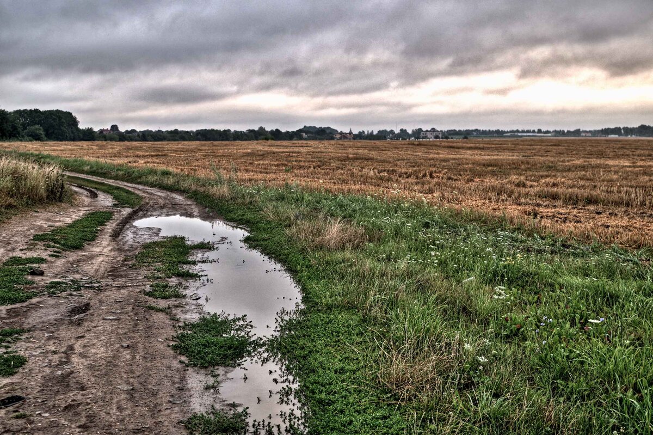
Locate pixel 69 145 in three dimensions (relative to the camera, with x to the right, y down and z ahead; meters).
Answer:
(-48.23, -13.58, 76.31)

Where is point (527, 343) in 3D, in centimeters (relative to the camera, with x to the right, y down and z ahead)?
(248, 155, 503)

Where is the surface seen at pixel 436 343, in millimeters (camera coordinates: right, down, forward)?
(1333, 1527, 4922)

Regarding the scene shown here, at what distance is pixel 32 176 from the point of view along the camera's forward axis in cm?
1411

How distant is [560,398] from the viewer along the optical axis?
408 centimetres

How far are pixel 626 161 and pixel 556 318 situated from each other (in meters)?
42.0

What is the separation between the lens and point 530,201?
1809cm

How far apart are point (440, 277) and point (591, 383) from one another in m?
3.32

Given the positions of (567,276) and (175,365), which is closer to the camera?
(175,365)

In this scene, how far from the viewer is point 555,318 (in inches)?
237

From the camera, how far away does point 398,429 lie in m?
3.91

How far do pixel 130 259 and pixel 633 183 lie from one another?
2556 cm

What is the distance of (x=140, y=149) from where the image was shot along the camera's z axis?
210 feet

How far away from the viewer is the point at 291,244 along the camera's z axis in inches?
410

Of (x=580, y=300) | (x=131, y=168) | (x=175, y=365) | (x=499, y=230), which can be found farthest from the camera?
(x=131, y=168)

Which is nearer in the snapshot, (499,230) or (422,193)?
(499,230)

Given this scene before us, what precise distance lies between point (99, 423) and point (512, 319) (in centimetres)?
530

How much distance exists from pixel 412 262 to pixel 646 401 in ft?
15.3

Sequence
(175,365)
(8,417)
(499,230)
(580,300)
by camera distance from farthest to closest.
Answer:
(499,230), (580,300), (175,365), (8,417)

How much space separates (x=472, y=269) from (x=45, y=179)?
1467 cm

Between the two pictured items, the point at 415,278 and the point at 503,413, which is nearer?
the point at 503,413

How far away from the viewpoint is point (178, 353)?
17.4ft

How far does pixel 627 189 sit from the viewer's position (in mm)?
19859
